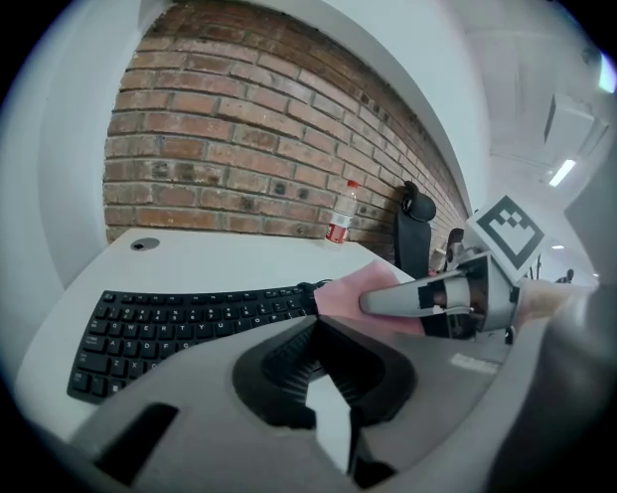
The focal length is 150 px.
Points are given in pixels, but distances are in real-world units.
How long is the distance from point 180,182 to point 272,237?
0.298m

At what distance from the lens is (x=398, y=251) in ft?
1.757

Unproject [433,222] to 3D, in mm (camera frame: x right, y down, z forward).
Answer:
(1076, -209, 1053)

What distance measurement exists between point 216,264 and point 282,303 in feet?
0.556

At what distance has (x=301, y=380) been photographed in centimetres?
8.1

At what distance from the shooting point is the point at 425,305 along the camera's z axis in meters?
0.100

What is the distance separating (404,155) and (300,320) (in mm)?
854

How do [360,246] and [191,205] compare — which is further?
[360,246]

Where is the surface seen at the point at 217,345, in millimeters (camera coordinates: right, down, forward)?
(-48, 52, 64)

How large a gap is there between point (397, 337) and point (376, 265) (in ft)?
0.335

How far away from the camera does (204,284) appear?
21.0 cm

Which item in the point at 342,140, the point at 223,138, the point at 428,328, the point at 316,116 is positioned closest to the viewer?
the point at 428,328

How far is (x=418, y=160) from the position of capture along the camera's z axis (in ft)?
2.153

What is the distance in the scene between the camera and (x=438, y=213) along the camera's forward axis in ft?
3.435

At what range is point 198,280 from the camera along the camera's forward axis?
0.212m

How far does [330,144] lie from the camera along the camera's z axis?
0.426 meters

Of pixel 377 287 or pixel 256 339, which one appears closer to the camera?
pixel 256 339
